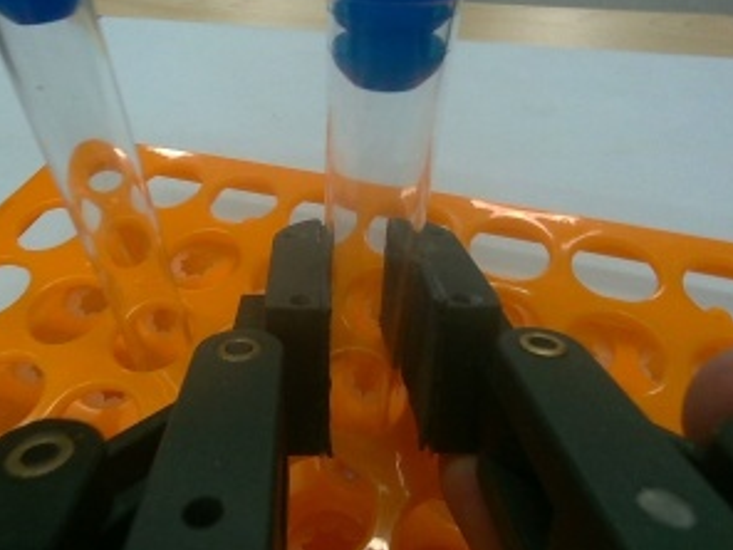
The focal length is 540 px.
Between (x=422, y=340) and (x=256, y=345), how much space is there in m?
0.024

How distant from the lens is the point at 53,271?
0.400 feet

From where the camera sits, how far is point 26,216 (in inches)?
5.31

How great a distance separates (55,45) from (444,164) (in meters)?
0.171

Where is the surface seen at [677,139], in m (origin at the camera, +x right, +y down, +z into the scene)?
(0.128, -0.056, 0.232)

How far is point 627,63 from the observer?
276mm

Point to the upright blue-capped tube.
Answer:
(385, 162)

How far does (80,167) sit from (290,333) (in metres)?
0.043

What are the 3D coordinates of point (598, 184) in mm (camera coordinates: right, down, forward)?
(88, -35, 214)

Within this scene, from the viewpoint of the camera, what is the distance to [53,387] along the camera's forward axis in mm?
99

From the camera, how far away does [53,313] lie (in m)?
0.116

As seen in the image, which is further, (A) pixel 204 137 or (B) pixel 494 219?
(A) pixel 204 137

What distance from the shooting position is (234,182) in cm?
14.5

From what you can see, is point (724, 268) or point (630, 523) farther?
point (724, 268)

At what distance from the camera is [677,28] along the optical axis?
34.5cm

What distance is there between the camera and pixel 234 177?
14.5cm

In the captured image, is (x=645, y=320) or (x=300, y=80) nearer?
(x=645, y=320)

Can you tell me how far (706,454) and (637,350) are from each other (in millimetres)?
37
